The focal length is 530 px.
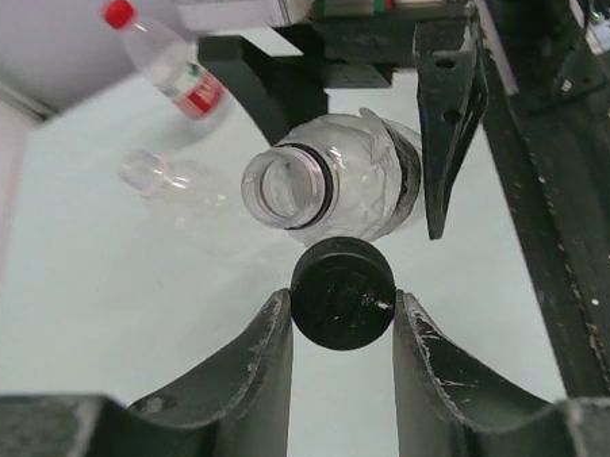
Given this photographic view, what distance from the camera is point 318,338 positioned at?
5.85 inches

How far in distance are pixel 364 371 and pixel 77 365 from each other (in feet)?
1.220

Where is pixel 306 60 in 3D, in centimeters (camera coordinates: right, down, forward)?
(0.1, -8.0, 25.4)

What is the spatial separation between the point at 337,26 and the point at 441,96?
0.049 meters

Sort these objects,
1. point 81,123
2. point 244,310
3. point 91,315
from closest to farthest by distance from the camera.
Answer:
point 244,310 < point 91,315 < point 81,123

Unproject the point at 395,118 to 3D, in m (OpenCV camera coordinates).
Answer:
(0.095, -0.115, 0.547)

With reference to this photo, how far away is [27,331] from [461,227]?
1.896ft

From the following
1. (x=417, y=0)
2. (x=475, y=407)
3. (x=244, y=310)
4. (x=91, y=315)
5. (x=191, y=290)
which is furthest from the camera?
(x=91, y=315)

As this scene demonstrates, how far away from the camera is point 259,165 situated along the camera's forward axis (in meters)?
0.189

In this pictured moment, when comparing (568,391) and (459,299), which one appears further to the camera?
(459,299)

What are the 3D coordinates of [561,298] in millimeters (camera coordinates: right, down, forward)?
(203, 55, 399)

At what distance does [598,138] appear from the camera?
429mm

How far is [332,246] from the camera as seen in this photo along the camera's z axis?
5.75 inches

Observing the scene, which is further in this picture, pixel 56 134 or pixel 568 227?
pixel 56 134

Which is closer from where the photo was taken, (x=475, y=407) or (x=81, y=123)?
(x=475, y=407)

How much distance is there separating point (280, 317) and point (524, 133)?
1.359 feet

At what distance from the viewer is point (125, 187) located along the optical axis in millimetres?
736

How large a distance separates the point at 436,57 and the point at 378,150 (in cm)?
4.6

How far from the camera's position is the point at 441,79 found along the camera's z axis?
0.654 feet

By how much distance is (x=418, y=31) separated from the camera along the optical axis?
186 millimetres

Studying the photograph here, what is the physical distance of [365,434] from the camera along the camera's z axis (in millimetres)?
434

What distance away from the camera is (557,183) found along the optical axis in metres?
0.433

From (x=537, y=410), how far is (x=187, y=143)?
676mm
